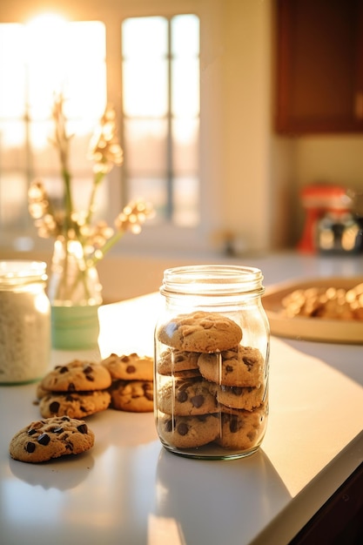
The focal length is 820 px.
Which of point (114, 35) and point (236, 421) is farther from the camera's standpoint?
point (114, 35)

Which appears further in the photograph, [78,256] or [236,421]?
[78,256]

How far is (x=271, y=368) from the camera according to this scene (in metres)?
1.19

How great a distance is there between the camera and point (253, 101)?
10.3 feet

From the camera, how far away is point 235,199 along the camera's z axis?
10.6ft

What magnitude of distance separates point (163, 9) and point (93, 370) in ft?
7.90

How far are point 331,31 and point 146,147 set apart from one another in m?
0.90

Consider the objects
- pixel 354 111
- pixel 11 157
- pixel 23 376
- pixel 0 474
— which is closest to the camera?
pixel 0 474

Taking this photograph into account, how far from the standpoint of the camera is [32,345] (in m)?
1.08

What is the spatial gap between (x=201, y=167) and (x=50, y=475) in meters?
2.64

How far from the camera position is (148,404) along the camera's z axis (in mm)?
967

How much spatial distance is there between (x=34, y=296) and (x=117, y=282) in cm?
195

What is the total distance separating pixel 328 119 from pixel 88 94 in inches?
37.0

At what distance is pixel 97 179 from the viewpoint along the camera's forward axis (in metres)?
1.26

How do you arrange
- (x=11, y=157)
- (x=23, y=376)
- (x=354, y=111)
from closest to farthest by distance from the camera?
(x=23, y=376) → (x=354, y=111) → (x=11, y=157)

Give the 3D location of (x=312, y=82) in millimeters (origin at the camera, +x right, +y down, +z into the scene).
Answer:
(498, -721, 3100)

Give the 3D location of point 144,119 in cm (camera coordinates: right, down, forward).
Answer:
(-15, -64, 342)

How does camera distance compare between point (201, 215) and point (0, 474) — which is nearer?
point (0, 474)

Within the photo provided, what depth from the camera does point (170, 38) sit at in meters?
3.26

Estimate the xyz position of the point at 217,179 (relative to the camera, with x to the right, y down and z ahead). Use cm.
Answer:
(14, -37, 327)

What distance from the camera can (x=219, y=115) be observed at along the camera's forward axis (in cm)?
322

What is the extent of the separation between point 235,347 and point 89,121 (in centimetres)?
271

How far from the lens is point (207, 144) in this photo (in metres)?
3.28
